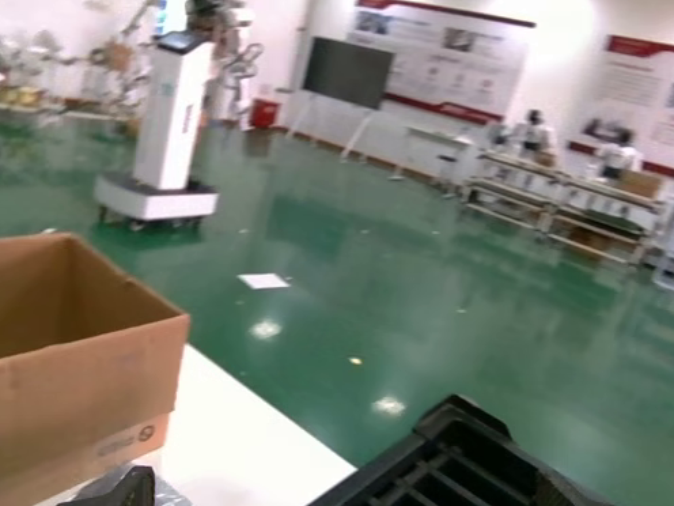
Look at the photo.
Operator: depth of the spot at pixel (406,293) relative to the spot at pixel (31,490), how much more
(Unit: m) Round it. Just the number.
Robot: 3.0
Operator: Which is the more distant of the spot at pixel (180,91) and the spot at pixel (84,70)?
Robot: spot at pixel (84,70)
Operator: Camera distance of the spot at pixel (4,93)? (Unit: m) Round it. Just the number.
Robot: 4.7
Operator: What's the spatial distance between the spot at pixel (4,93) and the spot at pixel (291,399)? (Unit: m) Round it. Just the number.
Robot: 4.4
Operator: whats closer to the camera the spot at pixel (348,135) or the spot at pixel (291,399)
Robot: spot at pixel (291,399)
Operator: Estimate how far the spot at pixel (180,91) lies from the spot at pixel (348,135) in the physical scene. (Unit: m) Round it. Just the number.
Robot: 4.6
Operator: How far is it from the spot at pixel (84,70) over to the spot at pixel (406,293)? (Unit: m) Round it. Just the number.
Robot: 4.1
